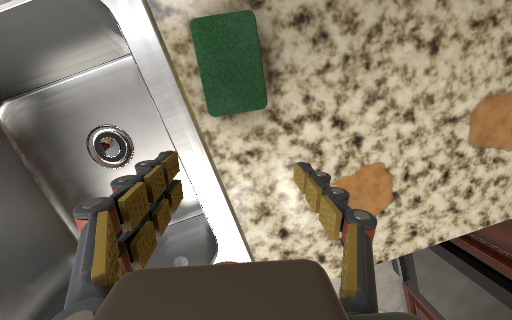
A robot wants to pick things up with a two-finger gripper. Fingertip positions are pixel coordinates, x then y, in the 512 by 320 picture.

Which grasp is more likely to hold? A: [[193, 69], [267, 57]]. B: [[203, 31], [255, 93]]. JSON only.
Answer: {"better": "A", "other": "too_narrow"}

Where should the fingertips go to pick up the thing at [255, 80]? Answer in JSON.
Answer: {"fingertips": [[193, 77], [270, 64]]}

